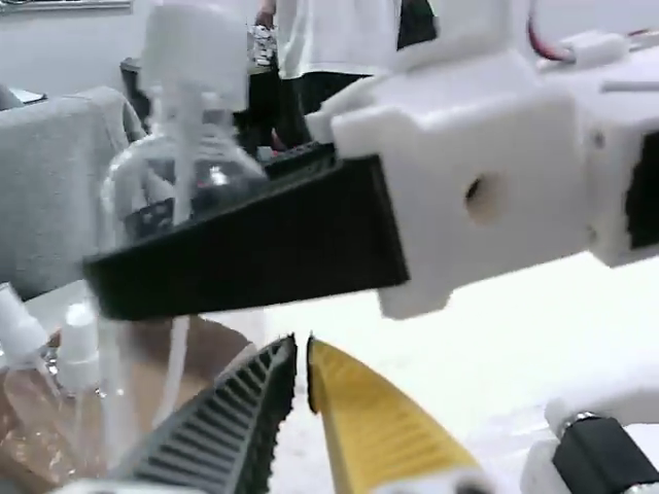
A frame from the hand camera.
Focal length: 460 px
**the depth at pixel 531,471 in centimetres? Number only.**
31.9

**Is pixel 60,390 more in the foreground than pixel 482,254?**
No

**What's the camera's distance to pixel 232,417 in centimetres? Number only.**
9.1

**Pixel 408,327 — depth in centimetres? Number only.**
45.0

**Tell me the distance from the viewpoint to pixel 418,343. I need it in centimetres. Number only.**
43.0

